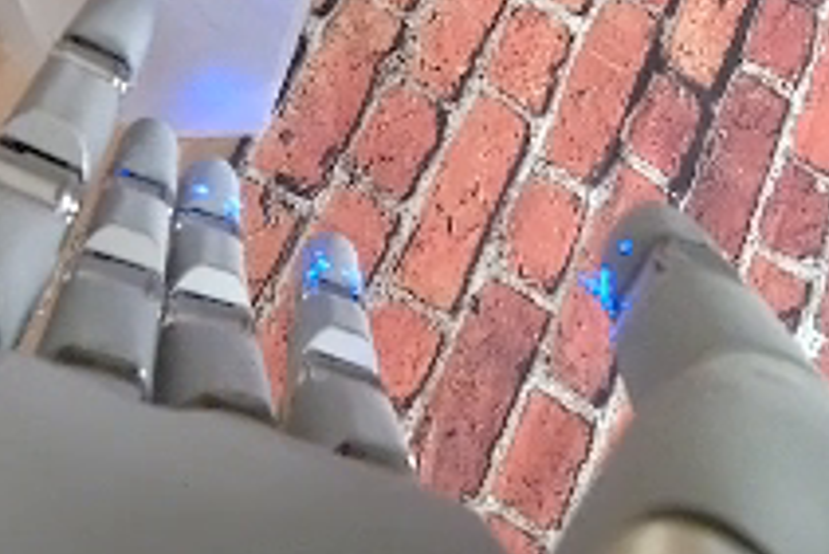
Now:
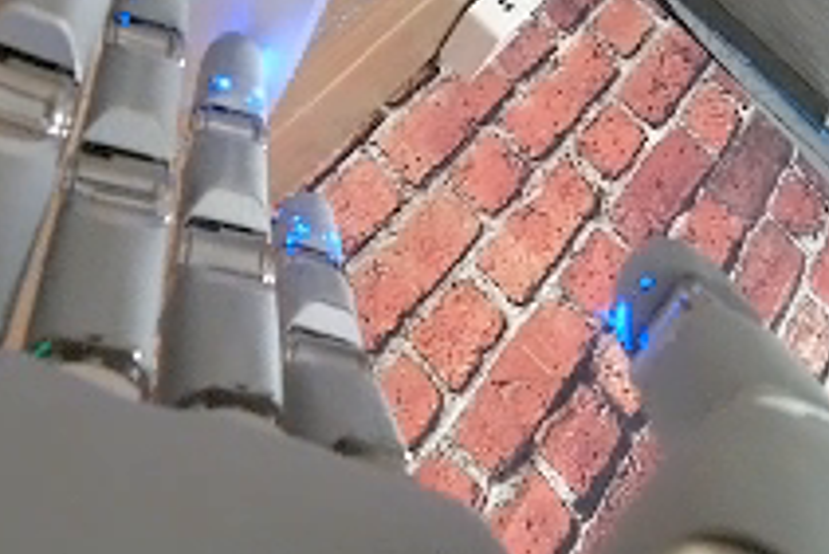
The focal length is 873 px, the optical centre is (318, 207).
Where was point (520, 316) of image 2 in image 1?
[583, 24]
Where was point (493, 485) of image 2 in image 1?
[591, 190]
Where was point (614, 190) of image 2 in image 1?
out of view
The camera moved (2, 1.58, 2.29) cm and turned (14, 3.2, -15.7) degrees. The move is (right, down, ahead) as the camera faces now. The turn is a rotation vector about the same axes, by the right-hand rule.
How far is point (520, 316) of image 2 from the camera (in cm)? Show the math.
In image 1: (583, 24)
Lens distortion: small, but non-square pixels can throw off triangulation
Depth ≈ 78.4 cm
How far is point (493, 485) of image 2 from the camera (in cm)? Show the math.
In image 1: (591, 190)
Lens distortion: small, but non-square pixels can throw off triangulation
Depth ≈ 69.7 cm
